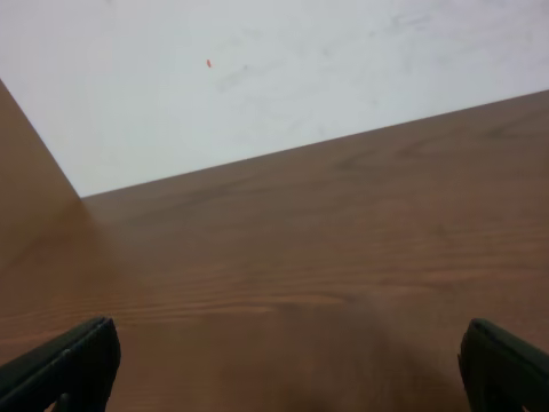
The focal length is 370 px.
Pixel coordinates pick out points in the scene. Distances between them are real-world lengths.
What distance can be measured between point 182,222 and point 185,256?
8.6 cm

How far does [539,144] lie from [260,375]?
0.406 metres

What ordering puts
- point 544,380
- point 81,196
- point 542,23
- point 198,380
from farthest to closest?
point 81,196
point 542,23
point 198,380
point 544,380

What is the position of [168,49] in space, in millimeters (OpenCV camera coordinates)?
(-162, -239, 572)

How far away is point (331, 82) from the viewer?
56.6 centimetres

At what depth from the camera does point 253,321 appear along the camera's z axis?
0.335 meters

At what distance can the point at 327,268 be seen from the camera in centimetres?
36.2

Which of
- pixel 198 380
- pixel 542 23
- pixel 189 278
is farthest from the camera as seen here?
pixel 542 23

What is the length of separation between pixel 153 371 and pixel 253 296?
0.107 metres

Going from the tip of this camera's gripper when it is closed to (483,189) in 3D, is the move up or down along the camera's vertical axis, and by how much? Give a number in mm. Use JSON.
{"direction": "up", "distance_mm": 52}

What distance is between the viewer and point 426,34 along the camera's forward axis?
1.687ft

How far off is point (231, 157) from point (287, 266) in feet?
1.056

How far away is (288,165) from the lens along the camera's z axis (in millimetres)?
580

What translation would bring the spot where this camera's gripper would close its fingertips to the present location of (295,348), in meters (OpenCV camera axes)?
(0.015, 0.080, 0.200)

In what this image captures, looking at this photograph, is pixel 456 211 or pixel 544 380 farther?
pixel 456 211

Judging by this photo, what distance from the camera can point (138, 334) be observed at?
1.202 feet

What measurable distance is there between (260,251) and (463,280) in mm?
210

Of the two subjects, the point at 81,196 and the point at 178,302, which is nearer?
the point at 178,302

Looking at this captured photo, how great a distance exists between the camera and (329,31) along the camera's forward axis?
1.734ft

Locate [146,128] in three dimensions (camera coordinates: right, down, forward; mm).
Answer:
(-220, -133, 648)

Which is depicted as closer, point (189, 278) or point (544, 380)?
point (544, 380)

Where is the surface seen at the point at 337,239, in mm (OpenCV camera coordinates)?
(68, 36, 394)

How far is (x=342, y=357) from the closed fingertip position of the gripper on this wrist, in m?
0.203

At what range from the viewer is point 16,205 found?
619mm

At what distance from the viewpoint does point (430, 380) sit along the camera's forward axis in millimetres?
241

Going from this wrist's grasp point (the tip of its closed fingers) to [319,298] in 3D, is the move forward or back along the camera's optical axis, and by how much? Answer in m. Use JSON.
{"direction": "forward", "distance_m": 0.238}

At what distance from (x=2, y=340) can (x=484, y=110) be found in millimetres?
695
